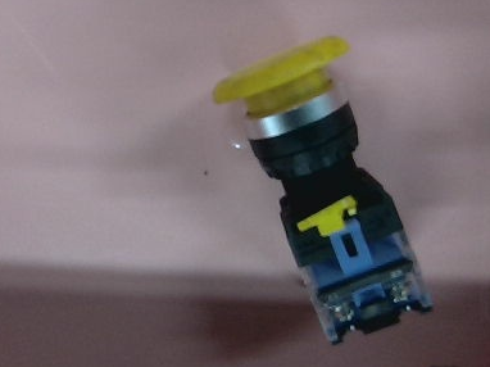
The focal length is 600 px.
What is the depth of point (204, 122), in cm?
18.7
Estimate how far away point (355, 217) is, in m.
0.15
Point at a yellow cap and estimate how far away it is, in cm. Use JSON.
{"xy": [286, 80], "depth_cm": 14.6}
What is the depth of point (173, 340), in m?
0.20
